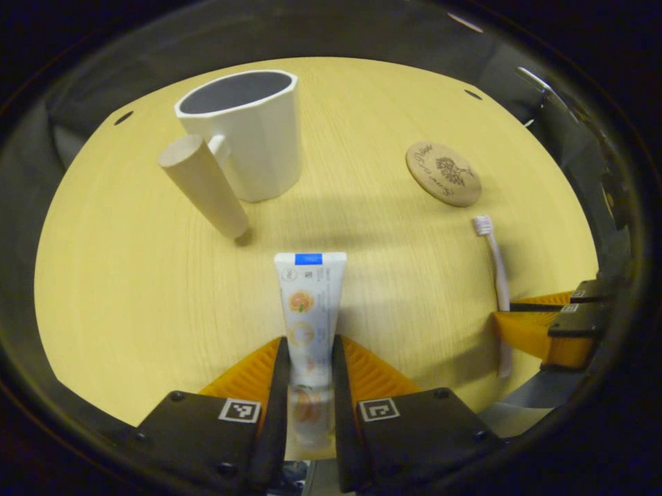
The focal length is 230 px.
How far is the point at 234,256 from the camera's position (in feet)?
0.537

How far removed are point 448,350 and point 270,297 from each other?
0.157 meters

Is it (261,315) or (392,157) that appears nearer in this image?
(261,315)

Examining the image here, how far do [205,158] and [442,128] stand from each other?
32.4 centimetres

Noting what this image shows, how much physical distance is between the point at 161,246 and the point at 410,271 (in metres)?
0.224

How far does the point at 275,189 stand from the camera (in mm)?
172

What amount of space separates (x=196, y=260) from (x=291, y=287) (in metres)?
0.111

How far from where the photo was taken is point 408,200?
0.196 meters

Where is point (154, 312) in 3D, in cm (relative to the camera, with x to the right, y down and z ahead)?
(-15.2, 6.4, 13.9)

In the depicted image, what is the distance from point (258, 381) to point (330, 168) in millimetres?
203

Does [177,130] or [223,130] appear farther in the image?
[177,130]

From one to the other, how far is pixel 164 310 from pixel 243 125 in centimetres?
17.2

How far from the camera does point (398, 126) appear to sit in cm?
24.0

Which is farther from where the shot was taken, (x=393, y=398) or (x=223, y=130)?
(x=223, y=130)

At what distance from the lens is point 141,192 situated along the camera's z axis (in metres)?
0.182

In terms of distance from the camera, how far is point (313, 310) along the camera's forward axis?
0.346 feet

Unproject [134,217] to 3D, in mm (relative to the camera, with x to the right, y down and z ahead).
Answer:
(-216, -42, 170)

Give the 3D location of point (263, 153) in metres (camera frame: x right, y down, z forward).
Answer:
(-0.042, -0.069, 0.125)

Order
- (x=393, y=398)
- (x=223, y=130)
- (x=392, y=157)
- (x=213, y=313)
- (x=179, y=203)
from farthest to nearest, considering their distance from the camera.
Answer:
(x=392, y=157)
(x=179, y=203)
(x=213, y=313)
(x=223, y=130)
(x=393, y=398)

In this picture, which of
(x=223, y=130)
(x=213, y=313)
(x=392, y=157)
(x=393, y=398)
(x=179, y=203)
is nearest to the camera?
(x=393, y=398)

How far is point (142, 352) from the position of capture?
4.81 inches

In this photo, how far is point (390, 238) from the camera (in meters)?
0.180

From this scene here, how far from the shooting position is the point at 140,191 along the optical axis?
0.182 m
